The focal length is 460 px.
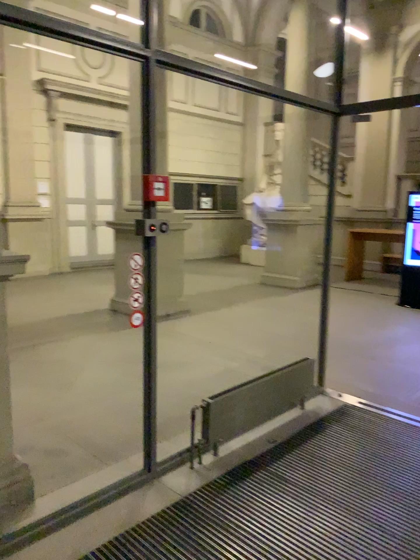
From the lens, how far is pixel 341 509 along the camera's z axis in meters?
2.44

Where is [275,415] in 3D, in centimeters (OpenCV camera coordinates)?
(49, 105, 344)

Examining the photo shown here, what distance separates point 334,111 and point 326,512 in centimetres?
280

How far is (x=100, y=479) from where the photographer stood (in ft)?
8.57

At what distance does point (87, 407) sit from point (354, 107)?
10.2 feet

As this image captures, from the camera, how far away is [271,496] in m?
2.54

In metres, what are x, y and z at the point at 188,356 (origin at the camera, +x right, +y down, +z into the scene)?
(-0.22, 0.85, 4.77)

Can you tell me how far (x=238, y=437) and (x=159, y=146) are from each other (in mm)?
1930

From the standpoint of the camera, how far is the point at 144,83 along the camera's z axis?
7.84 ft

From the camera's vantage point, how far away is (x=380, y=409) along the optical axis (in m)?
3.68

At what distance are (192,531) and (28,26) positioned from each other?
2.40 metres

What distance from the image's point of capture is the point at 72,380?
4113mm

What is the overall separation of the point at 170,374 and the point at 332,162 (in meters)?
2.34

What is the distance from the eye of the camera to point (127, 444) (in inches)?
120

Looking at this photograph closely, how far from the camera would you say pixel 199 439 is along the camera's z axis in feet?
9.27

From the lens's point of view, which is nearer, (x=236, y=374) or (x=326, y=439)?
(x=326, y=439)

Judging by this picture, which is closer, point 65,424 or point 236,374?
point 65,424

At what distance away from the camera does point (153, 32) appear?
2.37m

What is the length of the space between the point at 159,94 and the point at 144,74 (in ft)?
0.40

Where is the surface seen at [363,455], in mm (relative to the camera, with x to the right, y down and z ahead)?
(992, 1167, 2992)
